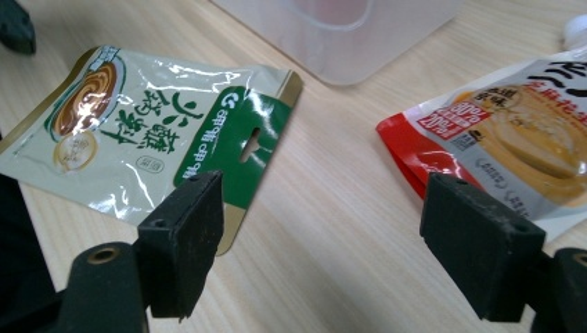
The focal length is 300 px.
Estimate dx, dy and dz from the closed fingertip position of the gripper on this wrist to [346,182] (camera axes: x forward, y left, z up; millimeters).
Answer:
(52, -20, -2)

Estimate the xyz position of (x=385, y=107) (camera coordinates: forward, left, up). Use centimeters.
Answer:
(19.0, -5.8, 3.7)

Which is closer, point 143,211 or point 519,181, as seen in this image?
point 519,181

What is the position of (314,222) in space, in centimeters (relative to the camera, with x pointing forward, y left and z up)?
(15.4, -1.1, -2.9)

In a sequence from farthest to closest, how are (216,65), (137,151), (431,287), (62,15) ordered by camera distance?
(62,15) > (216,65) > (137,151) > (431,287)

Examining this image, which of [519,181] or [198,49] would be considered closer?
[519,181]

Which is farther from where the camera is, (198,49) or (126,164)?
(198,49)

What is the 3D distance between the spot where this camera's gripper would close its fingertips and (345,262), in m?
0.05

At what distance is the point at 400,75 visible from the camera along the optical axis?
20.3 centimetres

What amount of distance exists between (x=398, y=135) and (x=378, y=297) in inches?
3.31

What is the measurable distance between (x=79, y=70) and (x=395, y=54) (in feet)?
0.78

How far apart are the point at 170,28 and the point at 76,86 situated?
0.09m

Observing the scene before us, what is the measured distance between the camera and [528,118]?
0.502 feet

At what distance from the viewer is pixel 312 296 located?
0.445 feet

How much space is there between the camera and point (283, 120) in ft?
0.61

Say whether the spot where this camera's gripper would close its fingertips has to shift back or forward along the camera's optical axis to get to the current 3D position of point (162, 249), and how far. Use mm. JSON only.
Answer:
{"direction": "back", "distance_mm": 49}

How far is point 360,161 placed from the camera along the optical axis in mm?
170

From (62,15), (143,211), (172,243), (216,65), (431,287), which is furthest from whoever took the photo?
(62,15)

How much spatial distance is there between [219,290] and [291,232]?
44 millimetres

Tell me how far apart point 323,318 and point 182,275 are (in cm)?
8.5

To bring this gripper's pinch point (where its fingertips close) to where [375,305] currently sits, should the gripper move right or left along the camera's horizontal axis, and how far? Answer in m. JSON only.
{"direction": "right", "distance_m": 0.027}

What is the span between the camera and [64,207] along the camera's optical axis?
0.18 meters

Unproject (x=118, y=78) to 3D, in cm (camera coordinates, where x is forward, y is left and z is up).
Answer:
(21.9, 12.8, 6.4)

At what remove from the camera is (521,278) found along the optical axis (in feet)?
0.21

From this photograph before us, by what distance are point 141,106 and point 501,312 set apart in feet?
0.72

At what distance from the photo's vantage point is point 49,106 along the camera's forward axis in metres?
0.23

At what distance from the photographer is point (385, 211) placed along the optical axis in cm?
15.3
